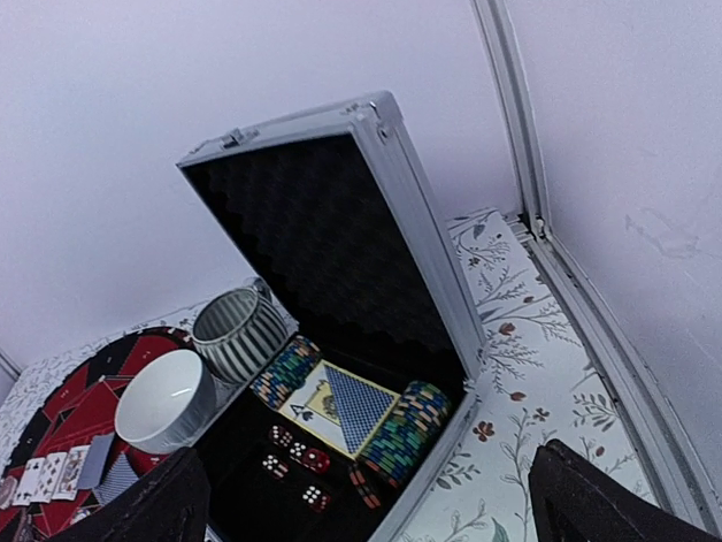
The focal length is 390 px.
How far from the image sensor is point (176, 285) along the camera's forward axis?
580 mm

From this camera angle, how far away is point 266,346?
37.8 cm

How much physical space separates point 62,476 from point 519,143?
0.73 meters

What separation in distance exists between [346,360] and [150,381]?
229mm

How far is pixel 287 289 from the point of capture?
374mm

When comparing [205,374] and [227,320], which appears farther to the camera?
[227,320]

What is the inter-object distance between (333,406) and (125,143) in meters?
0.43

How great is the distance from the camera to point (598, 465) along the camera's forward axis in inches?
8.32

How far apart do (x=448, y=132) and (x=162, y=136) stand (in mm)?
366

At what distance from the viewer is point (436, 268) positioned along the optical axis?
0.21m

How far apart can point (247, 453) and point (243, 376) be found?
0.08 meters

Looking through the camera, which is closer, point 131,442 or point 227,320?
point 131,442

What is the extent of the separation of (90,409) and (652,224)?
2.343ft

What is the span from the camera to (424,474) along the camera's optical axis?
0.764 ft

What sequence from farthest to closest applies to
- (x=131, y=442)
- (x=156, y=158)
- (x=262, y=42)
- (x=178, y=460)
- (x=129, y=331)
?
(x=129, y=331) > (x=156, y=158) > (x=262, y=42) > (x=131, y=442) > (x=178, y=460)

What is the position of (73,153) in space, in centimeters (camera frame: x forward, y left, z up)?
(44.8, 42.0, 17.1)

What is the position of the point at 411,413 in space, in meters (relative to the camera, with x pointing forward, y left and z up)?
(0.259, -0.035, -0.099)

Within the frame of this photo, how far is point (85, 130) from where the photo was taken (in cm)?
43.2

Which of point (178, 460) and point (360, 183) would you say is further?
point (360, 183)

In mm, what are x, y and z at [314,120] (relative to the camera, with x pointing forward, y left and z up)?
(178, 22, 72)

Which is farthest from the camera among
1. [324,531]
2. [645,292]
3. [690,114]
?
[645,292]

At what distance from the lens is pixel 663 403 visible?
23.4cm

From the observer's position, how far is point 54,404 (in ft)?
1.71
